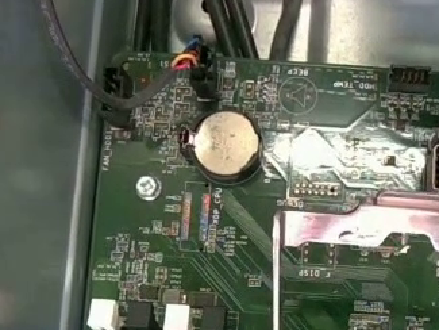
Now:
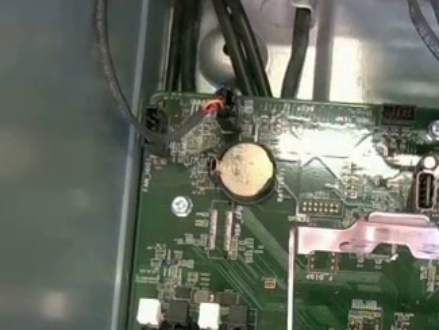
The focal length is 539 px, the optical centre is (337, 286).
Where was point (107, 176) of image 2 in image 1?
[51, 147]
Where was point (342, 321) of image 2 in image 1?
[342, 326]
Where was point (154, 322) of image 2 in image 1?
[110, 328]
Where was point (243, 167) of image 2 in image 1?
[222, 139]
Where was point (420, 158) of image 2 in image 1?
[436, 130]
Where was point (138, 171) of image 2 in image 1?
[96, 146]
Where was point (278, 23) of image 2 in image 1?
out of view
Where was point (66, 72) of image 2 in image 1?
out of view
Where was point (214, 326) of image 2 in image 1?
out of view
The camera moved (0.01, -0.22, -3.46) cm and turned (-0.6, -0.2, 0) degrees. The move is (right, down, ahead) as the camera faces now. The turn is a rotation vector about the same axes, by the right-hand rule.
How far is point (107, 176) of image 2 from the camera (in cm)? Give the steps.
Same point in image 1: (51, 147)
Lens distortion: small
Without the rotation = (51, 147) rotated by (0.6, 0.2, 0) degrees = (53, 141)
Shift in x = 53 - 107 = -54 px
Pixels from centre = 53 - 337 = -284 px
Depth = (focal length · move right - pixels from centre · move ahead) / shift = (539 · 0.01 - (-284) · (-3.46)) / (-54) = (5.39 - 982.64) / (-54) = -977.25 / (-54) = 18.1 cm
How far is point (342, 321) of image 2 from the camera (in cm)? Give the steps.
Same point in image 1: (342, 326)
Lens distortion: small
Without the rotation = (342, 326) rotated by (0.6, 0.2, 0) degrees = (344, 320)
Shift in x = 344 - 342 = 2 px, too small to triangulate
Depth ≈ 19.8 cm
